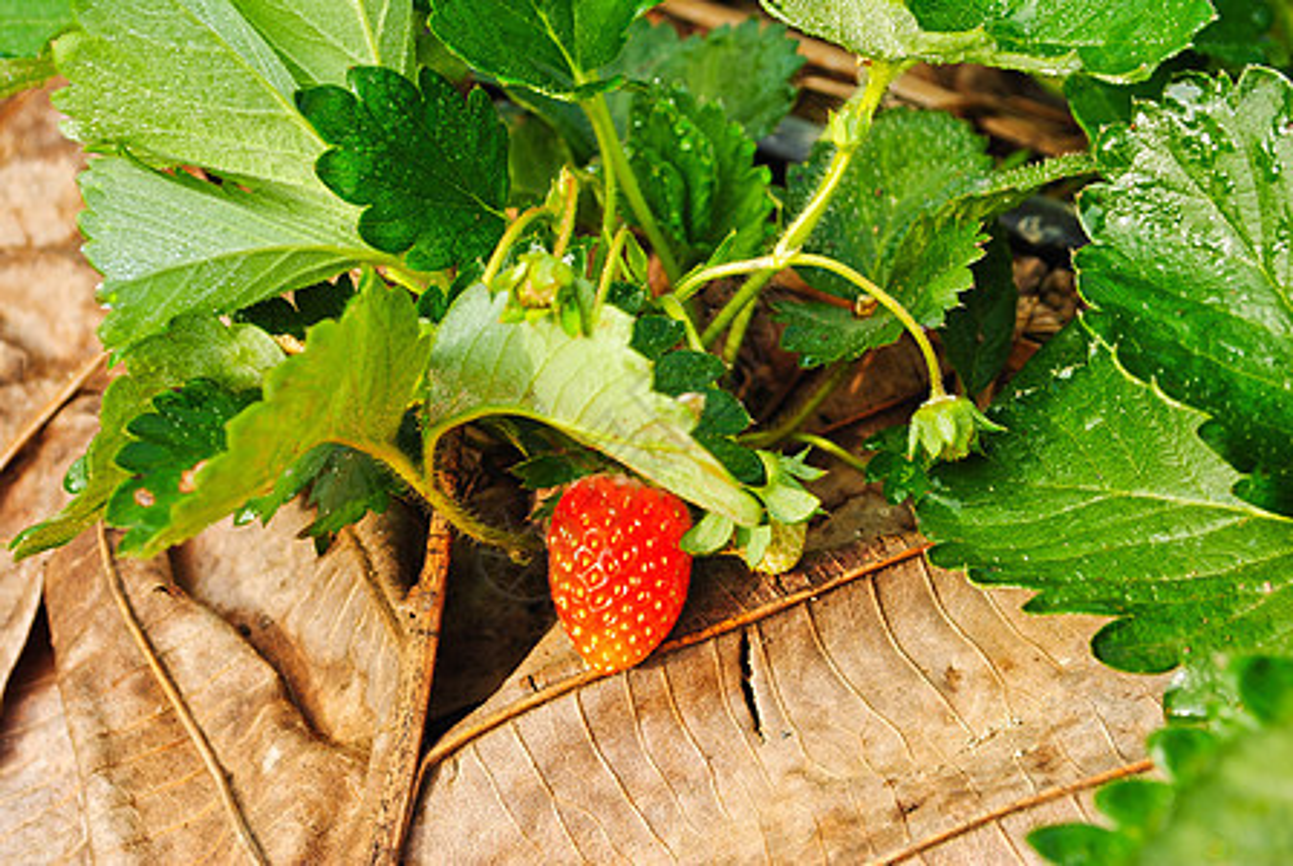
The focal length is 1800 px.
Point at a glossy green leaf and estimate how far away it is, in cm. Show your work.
Pixel: (575, 396)
Endpoints: (440, 327), (757, 506)
Span in the image = √((757 - 440)² + (506 - 327)²) = 364 px
Real span ≈ 5.5 cm
Depth = focal length · real span / span in the image = 1800 · 5.5 / 364 = 27.2 cm
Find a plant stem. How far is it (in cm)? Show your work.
Pixel: (821, 197)
Endpoints: (708, 344), (896, 64)
Span in the image = √((896 - 708)² + (344 - 64)²) = 337 px
Real span ≈ 5.4 cm
Depth = focal length · real span / span in the image = 1800 · 5.4 / 337 = 28.8 cm
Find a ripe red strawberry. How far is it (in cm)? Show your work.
Pixel: (619, 567)
Endpoints: (613, 671), (619, 477)
Span in the image = √((619 - 613)² + (671 - 477)²) = 194 px
Real span ≈ 3.3 cm
Depth = focal length · real span / span in the image = 1800 · 3.3 / 194 = 30.6 cm
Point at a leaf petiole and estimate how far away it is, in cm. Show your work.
Pixel: (627, 180)
Endpoints: (587, 99), (676, 281)
Span in the image = √((676 - 587)² + (281 - 99)²) = 203 px
Real span ≈ 3.6 cm
Depth = focal length · real span / span in the image = 1800 · 3.6 / 203 = 31.9 cm
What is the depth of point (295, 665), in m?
0.339
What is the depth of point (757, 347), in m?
0.377
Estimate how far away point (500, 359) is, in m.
0.276
